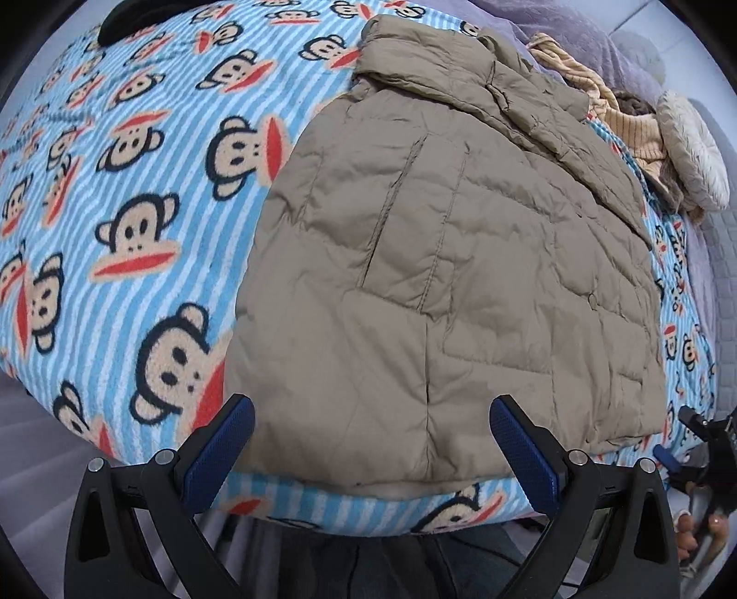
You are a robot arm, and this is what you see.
Operator: The spot at column 318, row 100 and the spot at column 306, row 289: which of them is farther from the lens?
Robot: The spot at column 318, row 100 is deeper.
Operator: Check whether the camera can see a tan quilted puffer jacket. Reply YES or NO.
Robot: YES
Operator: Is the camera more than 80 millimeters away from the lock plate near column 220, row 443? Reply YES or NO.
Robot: I don't see the lock plate anywhere in the frame.
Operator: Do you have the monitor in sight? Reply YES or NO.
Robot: NO
